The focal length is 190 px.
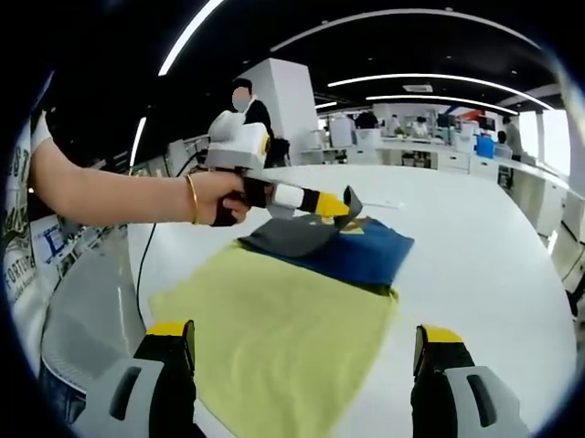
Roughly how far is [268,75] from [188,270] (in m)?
3.13

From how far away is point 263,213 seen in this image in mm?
583

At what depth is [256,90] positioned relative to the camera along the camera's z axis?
241.1cm

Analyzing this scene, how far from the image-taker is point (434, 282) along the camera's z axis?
0.746 feet

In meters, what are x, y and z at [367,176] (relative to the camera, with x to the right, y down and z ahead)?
(0.288, -0.261, 0.790)

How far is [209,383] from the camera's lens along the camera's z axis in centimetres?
15.0

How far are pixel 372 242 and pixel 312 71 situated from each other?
502.4 centimetres

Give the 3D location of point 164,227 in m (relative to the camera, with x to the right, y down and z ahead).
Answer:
(-0.606, -0.036, 0.695)

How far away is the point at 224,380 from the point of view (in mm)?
155

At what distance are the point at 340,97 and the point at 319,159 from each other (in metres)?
3.76

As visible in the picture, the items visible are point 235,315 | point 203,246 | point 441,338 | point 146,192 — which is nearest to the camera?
point 441,338

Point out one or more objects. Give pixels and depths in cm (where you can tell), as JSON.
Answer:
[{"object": "white table", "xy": [483, 265]}, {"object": "yellow template", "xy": [283, 337], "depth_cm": 20.5}, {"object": "garment", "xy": [361, 252], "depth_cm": 31.9}]

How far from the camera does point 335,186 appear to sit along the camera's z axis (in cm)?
71.5

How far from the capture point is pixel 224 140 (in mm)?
189

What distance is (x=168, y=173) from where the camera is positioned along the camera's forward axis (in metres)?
4.41

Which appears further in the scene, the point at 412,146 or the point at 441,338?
the point at 412,146

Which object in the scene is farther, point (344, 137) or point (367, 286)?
point (344, 137)

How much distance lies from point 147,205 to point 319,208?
0.633ft
